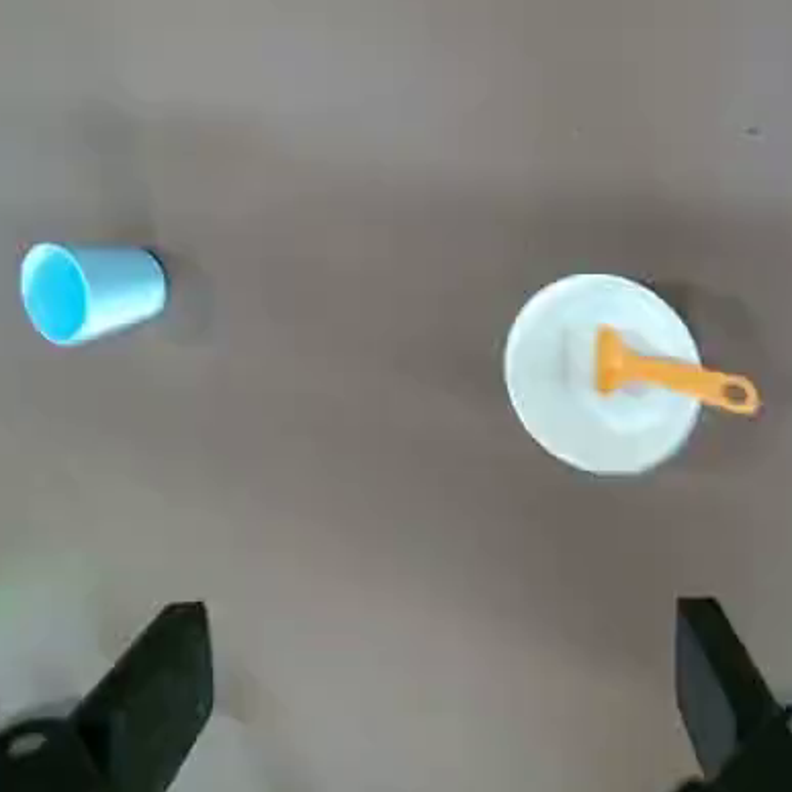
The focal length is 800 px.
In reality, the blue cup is 0.068m wide.
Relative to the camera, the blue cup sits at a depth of 0.573m.
